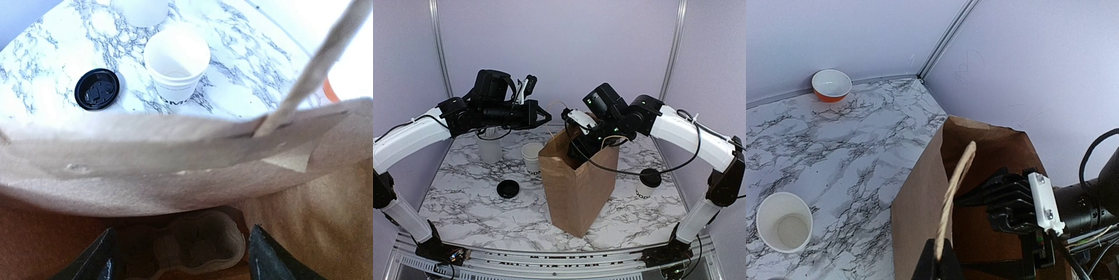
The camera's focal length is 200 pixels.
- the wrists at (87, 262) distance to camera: 6.2cm.
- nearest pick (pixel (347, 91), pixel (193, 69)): Pixel (193, 69).
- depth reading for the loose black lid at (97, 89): 36.1cm.
